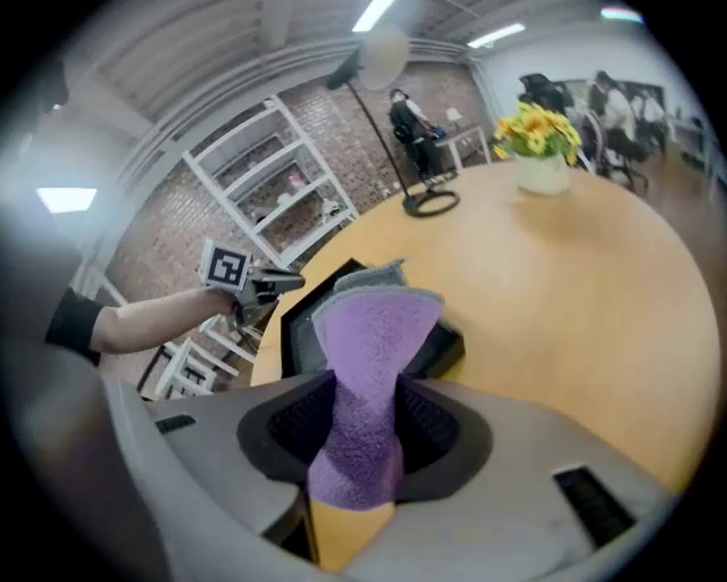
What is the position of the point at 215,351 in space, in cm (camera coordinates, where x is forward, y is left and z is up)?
(209.8, 236.5, -102.7)

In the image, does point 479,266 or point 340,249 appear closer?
point 479,266

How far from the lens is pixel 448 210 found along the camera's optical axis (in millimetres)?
382

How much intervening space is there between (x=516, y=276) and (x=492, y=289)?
3.9 cm

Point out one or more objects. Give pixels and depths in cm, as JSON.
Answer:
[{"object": "cloth", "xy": [369, 341], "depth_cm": 8.7}]

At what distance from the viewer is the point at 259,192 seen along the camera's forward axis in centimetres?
173.4

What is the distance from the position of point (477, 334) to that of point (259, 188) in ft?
7.977

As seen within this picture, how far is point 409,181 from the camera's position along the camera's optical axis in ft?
8.435

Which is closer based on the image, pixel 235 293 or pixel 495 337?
pixel 495 337

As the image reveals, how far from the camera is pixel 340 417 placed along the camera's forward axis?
0.083 metres

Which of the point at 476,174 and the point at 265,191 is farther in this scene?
the point at 265,191

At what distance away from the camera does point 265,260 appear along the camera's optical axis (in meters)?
2.066

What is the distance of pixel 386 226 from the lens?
49.2 cm

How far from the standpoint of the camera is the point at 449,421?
0.047m

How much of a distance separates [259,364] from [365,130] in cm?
298.2

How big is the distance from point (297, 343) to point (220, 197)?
160.2cm

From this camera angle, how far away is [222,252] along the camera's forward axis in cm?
21.4

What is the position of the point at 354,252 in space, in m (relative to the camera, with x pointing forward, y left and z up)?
(0.480, 0.029, 0.096)
